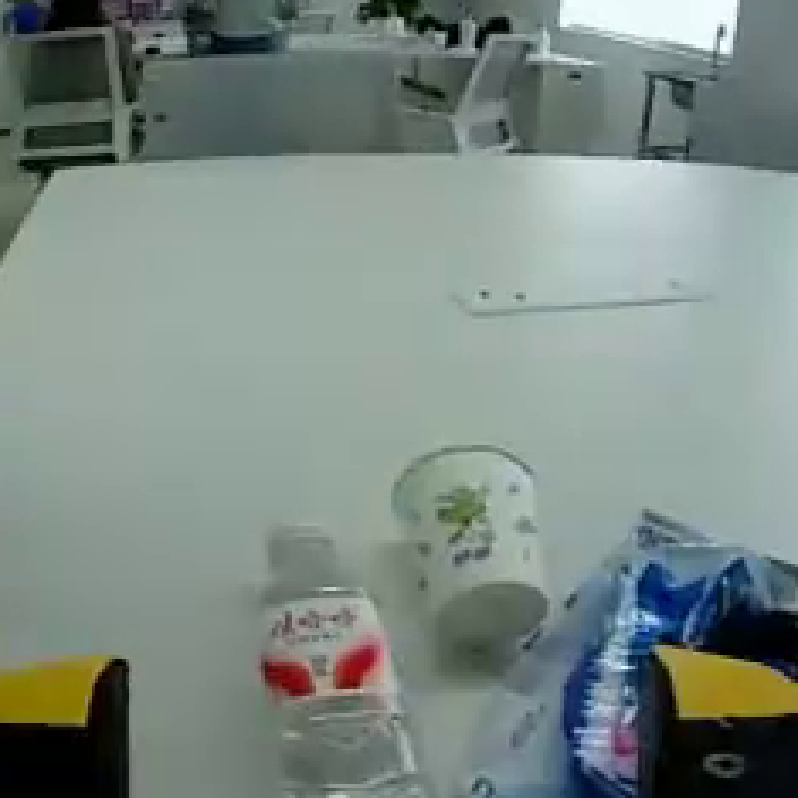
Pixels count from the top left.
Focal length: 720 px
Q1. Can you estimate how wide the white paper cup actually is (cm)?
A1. 5.6

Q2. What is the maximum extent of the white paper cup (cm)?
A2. 9.9

